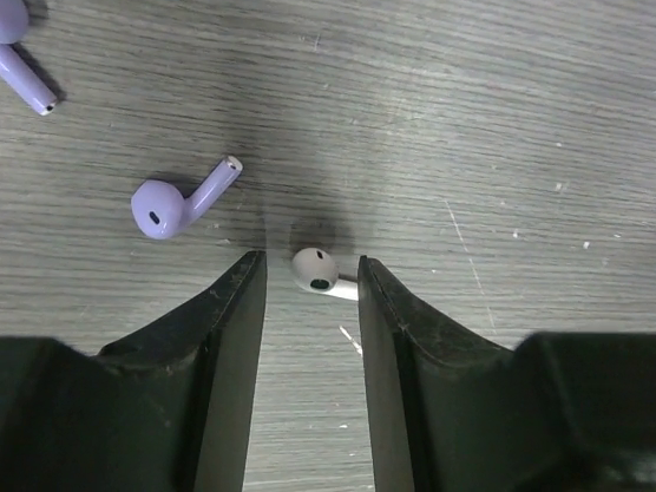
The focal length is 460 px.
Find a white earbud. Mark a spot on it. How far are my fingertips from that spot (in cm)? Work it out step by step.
Where the fingertips would meet: pixel (309, 263), depth ≈ 14.9 cm
White earbud: pixel (314, 268), depth ≈ 15.1 cm
Ahead = object depth - fingertip depth = 15.1 - 14.9 = 0.2 cm
Right of the fingertips ≈ 0.2 cm
Down from the fingertips ≈ 0.2 cm
Total distance = √(ahead² + right² + down²) = √(0.2² + 0.2² + 0.2²) = 0.3 cm
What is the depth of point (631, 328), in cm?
21.4
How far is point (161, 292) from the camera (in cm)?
15.1
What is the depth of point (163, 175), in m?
0.132
